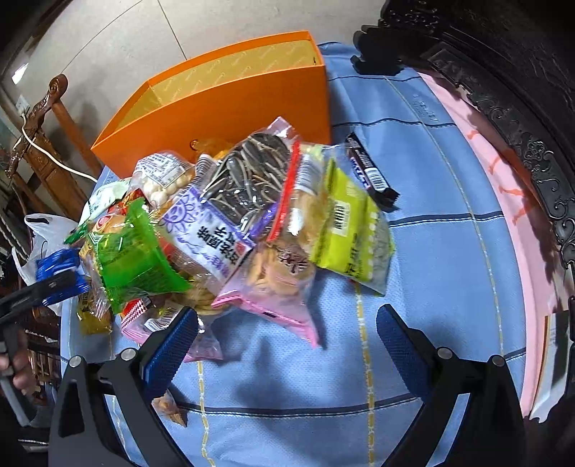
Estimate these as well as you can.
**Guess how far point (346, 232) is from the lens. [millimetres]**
139 millimetres

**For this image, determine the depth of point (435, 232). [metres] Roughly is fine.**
0.19 metres

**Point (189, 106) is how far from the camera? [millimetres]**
183 millimetres

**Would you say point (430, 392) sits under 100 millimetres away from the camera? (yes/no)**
yes

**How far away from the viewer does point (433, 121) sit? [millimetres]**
254 millimetres

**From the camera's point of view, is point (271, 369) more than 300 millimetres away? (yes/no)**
no

